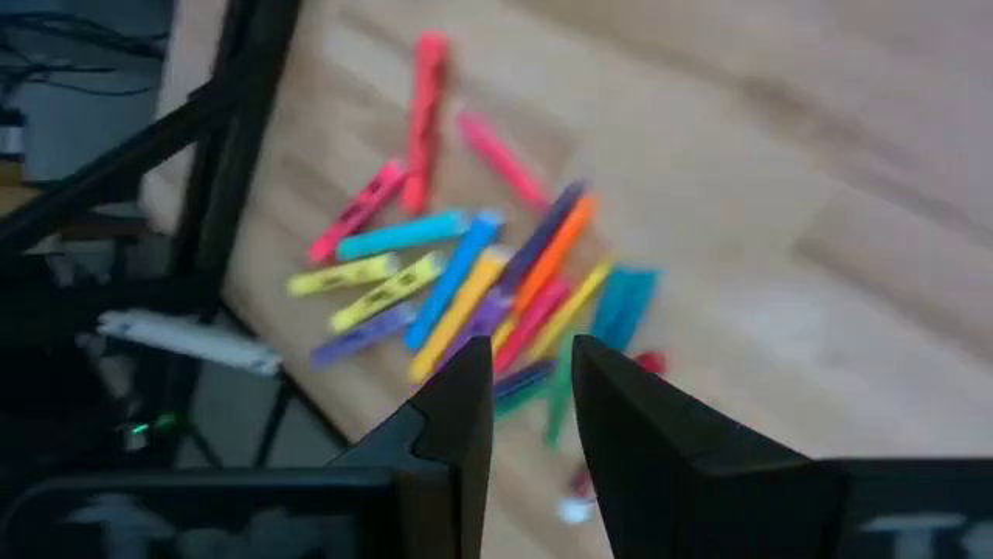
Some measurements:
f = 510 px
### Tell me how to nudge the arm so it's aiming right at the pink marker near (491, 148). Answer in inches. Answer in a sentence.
Adjust 0.5 in to the left and 0.7 in up.

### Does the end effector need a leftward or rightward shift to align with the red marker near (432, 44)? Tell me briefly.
Looks like left.

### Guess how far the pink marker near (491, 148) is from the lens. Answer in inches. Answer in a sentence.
The pink marker near (491, 148) sits about 13.0 in away.

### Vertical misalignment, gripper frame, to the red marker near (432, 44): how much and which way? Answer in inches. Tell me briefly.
Target offset 3.2 in up.

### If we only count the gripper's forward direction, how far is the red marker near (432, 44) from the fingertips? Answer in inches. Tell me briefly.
Around 10.9 in to go.

